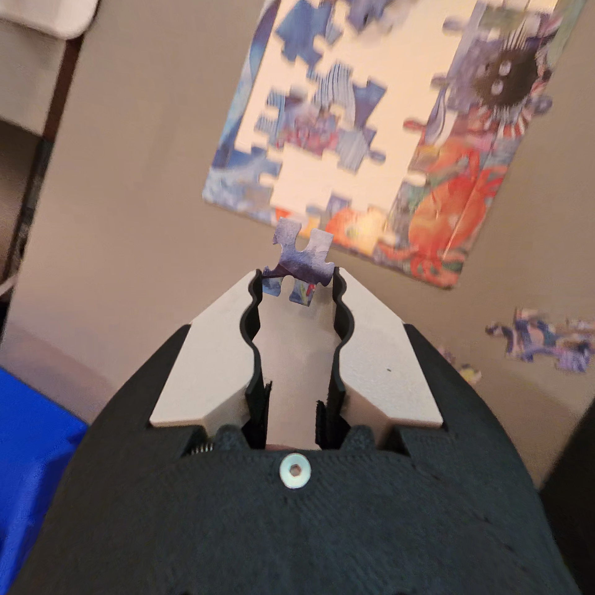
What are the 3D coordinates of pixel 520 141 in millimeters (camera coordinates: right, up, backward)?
(152, 106, -170)

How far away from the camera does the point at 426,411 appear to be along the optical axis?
64 mm

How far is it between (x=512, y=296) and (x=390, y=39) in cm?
20.6

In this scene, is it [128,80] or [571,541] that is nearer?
[571,541]

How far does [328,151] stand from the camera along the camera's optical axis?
0.644ft

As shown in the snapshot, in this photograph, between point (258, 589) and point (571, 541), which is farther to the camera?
point (571, 541)

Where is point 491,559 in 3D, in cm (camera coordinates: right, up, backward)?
(3.0, -4.1, -3.9)

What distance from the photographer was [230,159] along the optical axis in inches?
8.41

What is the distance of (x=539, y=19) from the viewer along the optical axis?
16.4 cm

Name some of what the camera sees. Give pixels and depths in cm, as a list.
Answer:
- puzzle board (322, 180): 19.8 cm

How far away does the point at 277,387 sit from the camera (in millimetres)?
213

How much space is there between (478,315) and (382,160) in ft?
0.439

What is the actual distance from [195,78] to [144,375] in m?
0.261

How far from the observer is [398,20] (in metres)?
0.182

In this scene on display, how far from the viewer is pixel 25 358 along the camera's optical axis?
10.67 inches

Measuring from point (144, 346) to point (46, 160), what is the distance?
0.731 feet

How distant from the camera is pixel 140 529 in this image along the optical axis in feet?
0.137

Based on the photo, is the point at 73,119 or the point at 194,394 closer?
the point at 194,394
